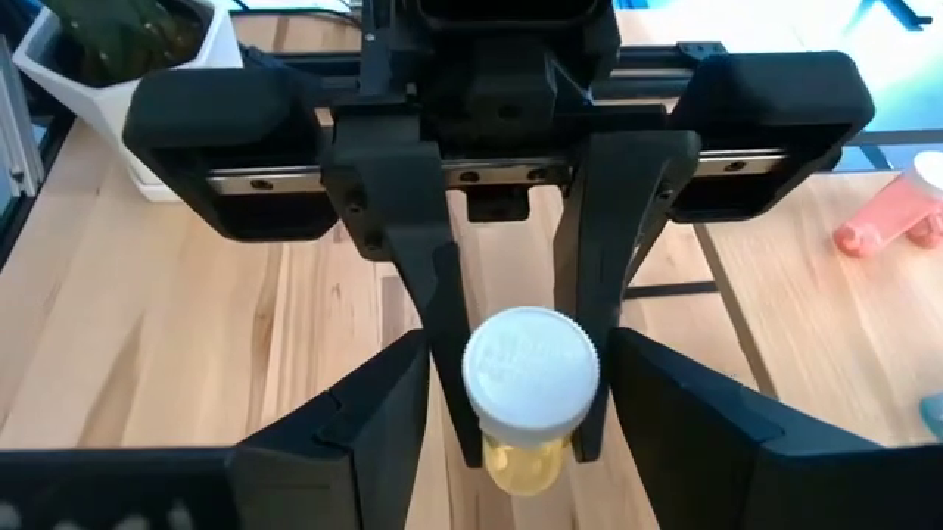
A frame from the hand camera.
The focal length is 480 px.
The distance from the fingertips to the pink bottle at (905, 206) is 0.256 meters.
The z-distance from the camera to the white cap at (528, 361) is 0.092 meters.
